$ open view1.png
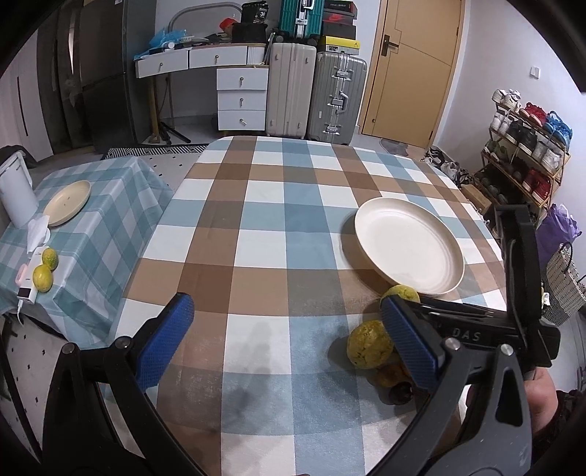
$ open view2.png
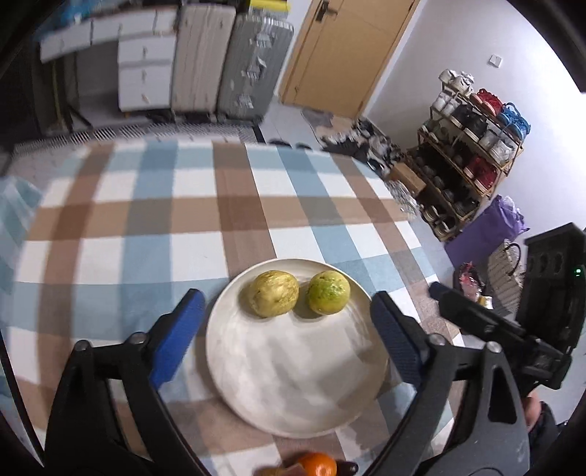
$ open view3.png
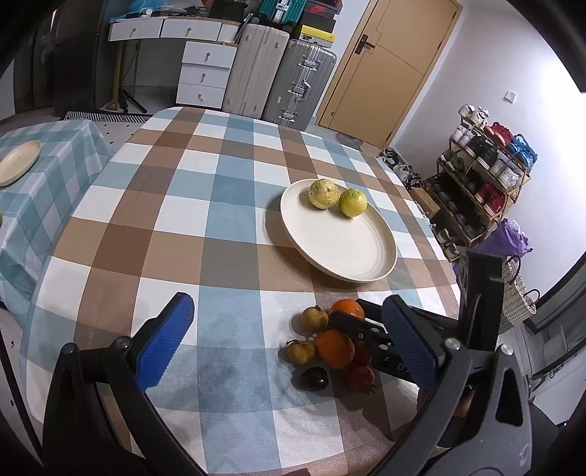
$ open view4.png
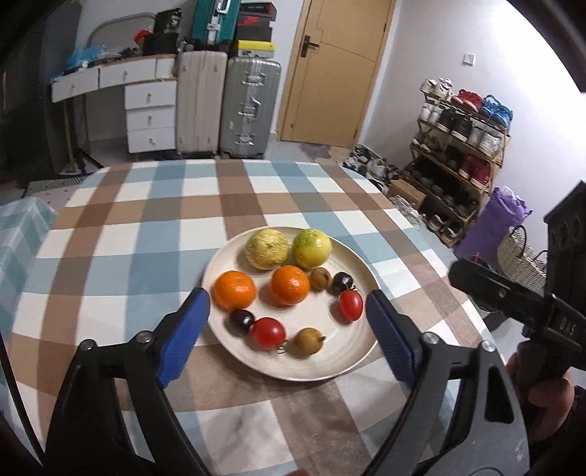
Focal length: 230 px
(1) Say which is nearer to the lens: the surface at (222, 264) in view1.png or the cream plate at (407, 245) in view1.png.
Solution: The surface at (222, 264) in view1.png.
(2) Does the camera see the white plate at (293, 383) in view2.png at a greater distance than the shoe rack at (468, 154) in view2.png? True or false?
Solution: False.
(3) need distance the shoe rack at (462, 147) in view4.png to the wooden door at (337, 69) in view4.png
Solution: Around 153.1cm.
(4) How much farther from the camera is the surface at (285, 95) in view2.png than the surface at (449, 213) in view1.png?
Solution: 152.2cm.
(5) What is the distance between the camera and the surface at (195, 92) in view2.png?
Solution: Around 124.7cm.
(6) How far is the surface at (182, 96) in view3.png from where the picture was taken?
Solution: Around 144.4cm.
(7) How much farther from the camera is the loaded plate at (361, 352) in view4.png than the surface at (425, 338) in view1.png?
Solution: 14.9cm.
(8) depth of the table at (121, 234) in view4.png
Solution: Around 29.4cm.
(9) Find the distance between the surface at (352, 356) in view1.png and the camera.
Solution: Around 20.4cm.
